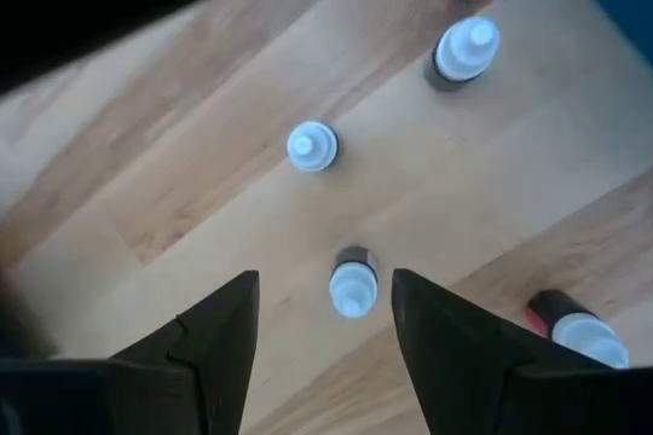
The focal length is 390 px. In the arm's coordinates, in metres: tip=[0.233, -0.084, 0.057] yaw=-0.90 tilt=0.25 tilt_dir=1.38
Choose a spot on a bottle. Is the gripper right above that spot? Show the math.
Bottle: at (468, 44)
Where the gripper would land: (341, 238)
Gap right in the picture ≈ 0.042 m
Gap up in the picture ≈ 0.072 m
Picture right, in the arm's axes = (cos(yaw), sin(yaw)) = (cos(-0.90), sin(-0.90)) = (0.622, -0.783)
Picture up, in the arm's axes = (-sin(yaw), cos(yaw)) = (0.783, 0.622)
Move = gap right * picture right + gap up * picture up = 0.042 * (0.622, -0.783) + 0.072 * (0.783, 0.622) = (0.082, 0.012) m
New position = tip + move = (0.233, -0.084) + (0.082, 0.012) = (0.315, -0.072) m
Distance to move = sqrt(0.082^2 + 0.012^2) = 0.083 m
Lined up (within 0.02 m)? 0.083 >= 0.02, so no
